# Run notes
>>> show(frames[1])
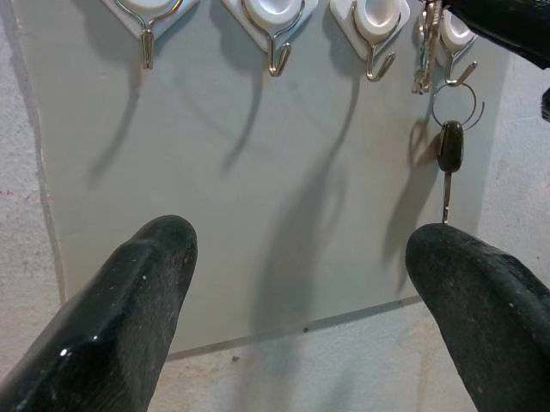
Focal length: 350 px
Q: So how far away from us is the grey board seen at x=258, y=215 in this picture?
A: By my estimate, the grey board seen at x=258, y=215 is 21.7 cm from the camera.
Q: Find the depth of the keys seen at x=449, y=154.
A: The keys seen at x=449, y=154 are at a depth of 23.7 cm.
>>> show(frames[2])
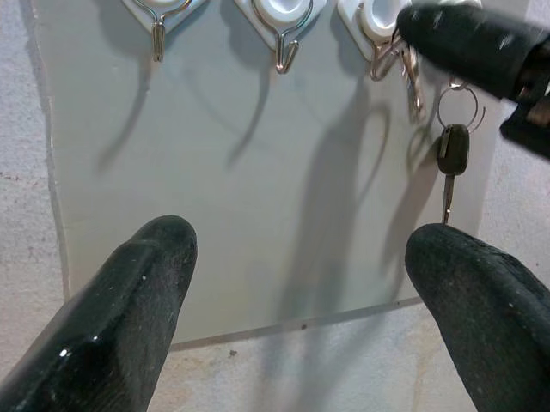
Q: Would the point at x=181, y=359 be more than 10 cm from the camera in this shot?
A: Yes.
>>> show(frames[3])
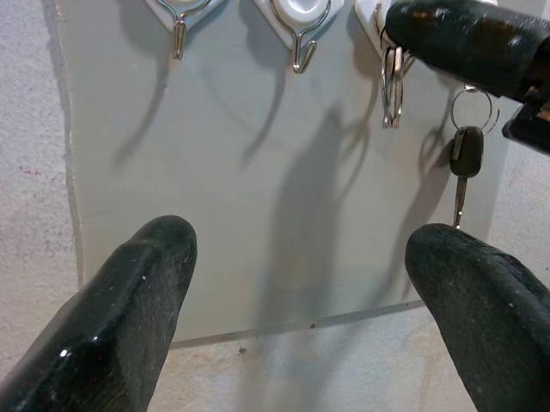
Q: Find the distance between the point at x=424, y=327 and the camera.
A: The depth at the point at x=424, y=327 is 30.4 cm.
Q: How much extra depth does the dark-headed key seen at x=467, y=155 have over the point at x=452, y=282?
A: The additional distance from the camera to the dark-headed key seen at x=467, y=155, beyond the point at x=452, y=282, is 15.7 cm.
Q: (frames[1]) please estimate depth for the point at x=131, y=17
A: The picture puts the point at x=131, y=17 at a depth of 16.2 cm.
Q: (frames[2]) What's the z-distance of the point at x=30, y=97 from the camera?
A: The point at x=30, y=97 has a depth from the camera of 16.4 cm.
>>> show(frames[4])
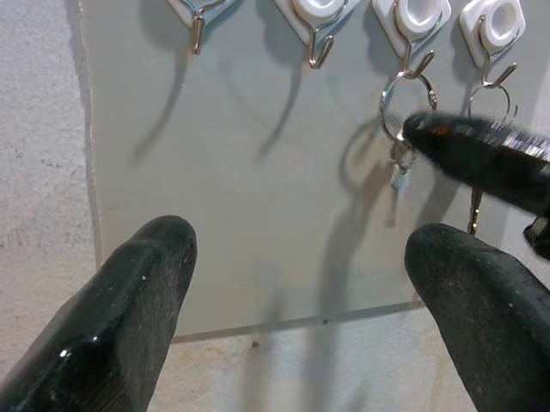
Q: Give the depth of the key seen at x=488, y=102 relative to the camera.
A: Along the camera's viewing axis, the key seen at x=488, y=102 is 24.4 cm out.
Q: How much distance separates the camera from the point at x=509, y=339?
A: Measured from the camera, the point at x=509, y=339 is 6.3 cm away.
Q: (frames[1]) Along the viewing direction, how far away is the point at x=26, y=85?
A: The distance between the lens and the point at x=26, y=85 is 16.0 cm.
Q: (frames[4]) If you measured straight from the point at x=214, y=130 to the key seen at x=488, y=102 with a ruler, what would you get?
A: The key seen at x=488, y=102 lies at a distance from the point at x=214, y=130 of about 19.1 cm.
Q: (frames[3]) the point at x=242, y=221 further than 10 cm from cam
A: Yes.
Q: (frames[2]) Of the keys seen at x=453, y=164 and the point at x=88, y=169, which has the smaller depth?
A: Out of the keys seen at x=453, y=164 and the point at x=88, y=169, closest to the camera is the point at x=88, y=169.
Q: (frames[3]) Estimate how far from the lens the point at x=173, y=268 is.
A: The estimated depth of the point at x=173, y=268 from the camera is 8.2 cm.
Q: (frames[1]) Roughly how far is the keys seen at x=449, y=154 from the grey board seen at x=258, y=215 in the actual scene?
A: The actual distance between the keys seen at x=449, y=154 and the grey board seen at x=258, y=215 is close to 13.5 cm.
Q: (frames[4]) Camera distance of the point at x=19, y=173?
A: The estimated depth of the point at x=19, y=173 from the camera is 17.6 cm.
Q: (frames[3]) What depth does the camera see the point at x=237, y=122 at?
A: The picture puts the point at x=237, y=122 at a depth of 19.8 cm.
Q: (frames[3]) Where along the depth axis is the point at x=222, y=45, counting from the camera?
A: From where the picture was taken, the point at x=222, y=45 is about 18.3 cm away.
